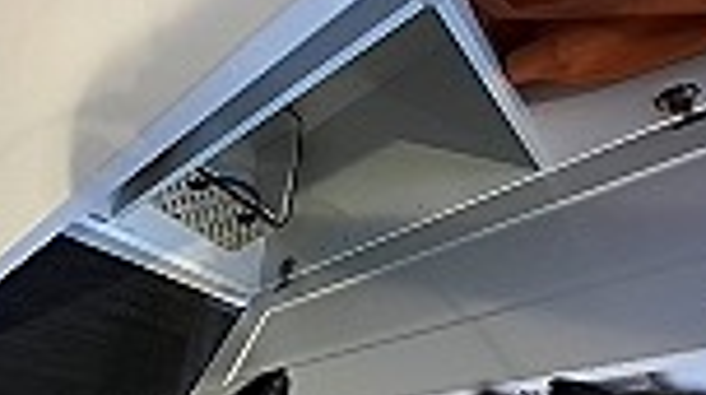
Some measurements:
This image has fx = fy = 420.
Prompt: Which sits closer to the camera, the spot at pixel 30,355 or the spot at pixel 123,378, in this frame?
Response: The spot at pixel 30,355.

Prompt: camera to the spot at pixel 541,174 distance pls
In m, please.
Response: Approx. 0.704 meters.

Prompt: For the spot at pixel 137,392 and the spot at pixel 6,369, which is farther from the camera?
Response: The spot at pixel 137,392.

